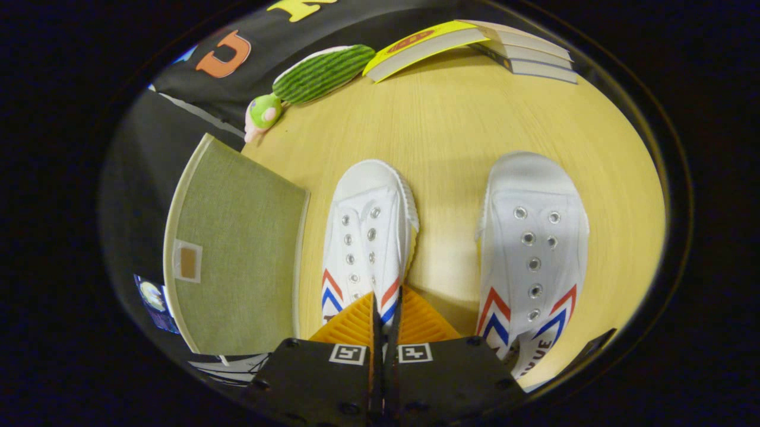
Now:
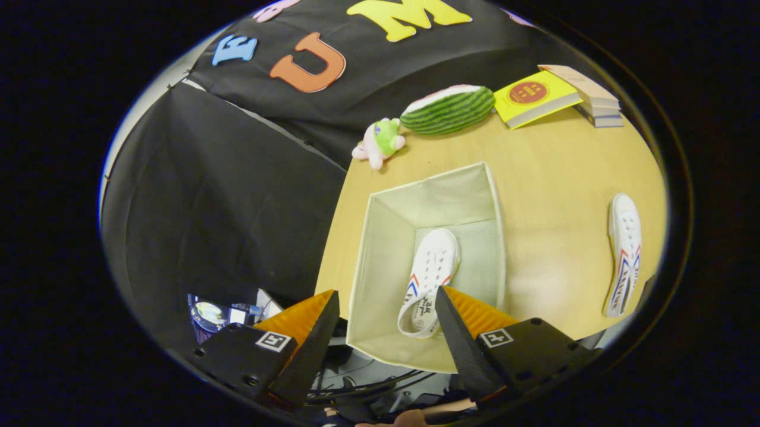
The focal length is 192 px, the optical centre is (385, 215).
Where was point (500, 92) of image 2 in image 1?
[388, 47]
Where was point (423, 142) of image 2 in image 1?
[296, 110]
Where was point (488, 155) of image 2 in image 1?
[331, 115]
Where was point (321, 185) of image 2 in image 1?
hidden
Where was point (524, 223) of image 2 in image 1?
[321, 196]
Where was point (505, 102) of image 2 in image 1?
[380, 55]
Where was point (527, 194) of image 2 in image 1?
[341, 157]
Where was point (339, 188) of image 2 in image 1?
hidden
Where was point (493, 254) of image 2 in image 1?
hidden
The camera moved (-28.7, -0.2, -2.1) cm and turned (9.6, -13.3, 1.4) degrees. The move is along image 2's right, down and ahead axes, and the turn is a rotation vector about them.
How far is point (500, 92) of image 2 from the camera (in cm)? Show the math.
Match in image 1: (388, 47)
Lens distortion: too large to triangulate
Estimated depth ≈ 37.5 cm
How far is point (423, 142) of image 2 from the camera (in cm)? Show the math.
Match in image 1: (296, 110)
Lens distortion: too large to triangulate
Estimated depth ≈ 57.7 cm
